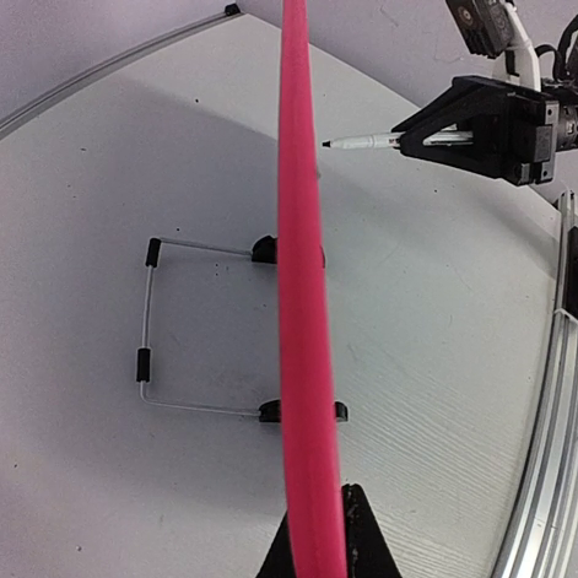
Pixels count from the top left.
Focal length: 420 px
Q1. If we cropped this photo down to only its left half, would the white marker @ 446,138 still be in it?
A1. no

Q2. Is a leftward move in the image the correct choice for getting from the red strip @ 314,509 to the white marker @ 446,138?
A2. no

